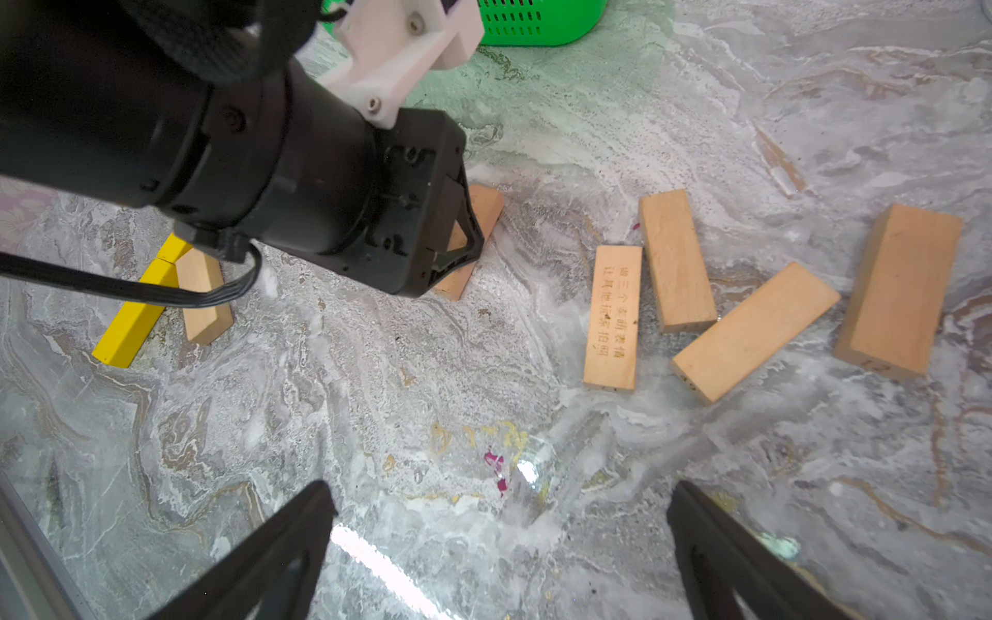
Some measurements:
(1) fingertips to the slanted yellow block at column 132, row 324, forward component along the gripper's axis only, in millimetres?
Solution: 195 mm
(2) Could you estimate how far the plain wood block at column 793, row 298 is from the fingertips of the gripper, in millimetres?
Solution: 165 mm
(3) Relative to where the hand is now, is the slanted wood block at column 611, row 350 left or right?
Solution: Right
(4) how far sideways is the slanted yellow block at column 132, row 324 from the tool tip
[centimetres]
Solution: 31.5 cm left
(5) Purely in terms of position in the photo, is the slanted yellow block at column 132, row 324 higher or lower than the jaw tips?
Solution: Higher
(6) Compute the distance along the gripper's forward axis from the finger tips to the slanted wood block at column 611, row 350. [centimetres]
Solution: 9.0 cm
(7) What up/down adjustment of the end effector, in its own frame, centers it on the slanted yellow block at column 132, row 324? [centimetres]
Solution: 6.0 cm down
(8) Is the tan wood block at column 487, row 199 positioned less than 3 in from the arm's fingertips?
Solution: No
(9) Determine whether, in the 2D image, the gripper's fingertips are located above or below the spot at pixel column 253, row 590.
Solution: Above
